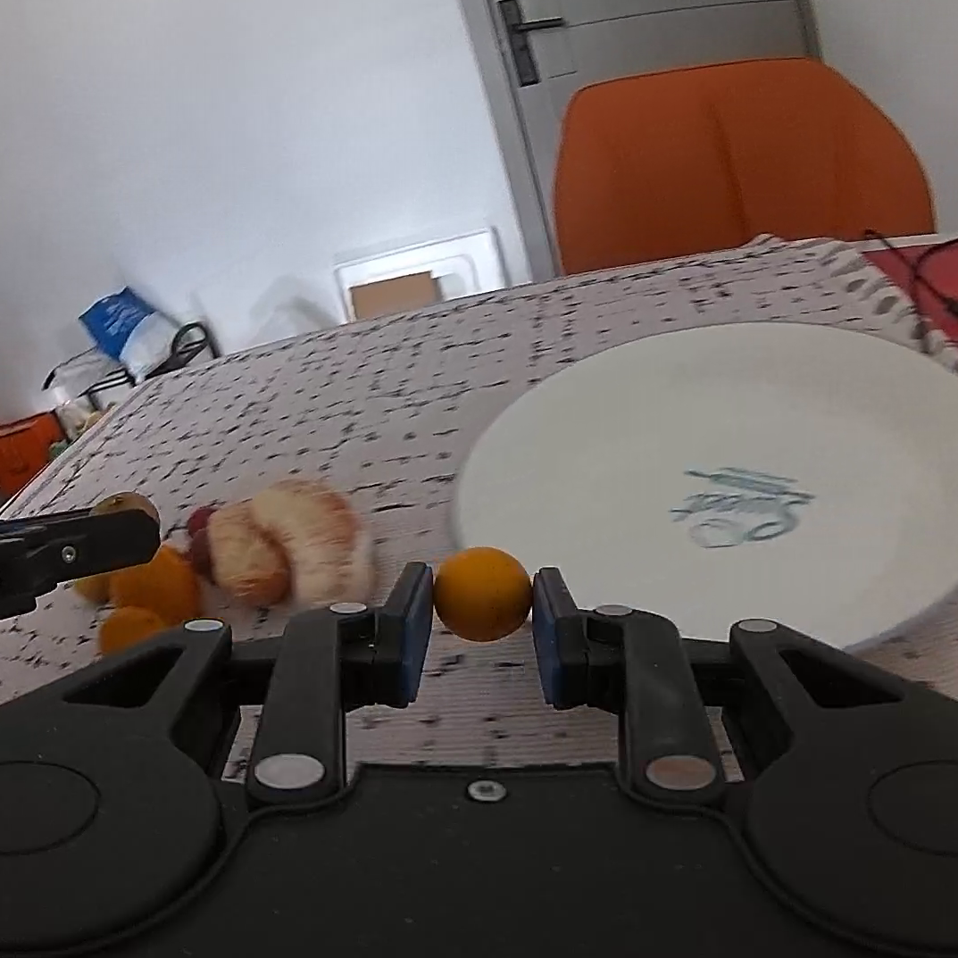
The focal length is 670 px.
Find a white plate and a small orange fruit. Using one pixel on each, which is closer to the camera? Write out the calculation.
White plate: pixel (822, 481), depth ≈ 24.3 cm
Small orange fruit: pixel (479, 587), depth ≈ 13.2 cm
Compare the depths: 13.2 < 24.3
Answer: small orange fruit
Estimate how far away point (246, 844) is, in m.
0.046
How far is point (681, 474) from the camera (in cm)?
27.4
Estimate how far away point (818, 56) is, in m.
1.396
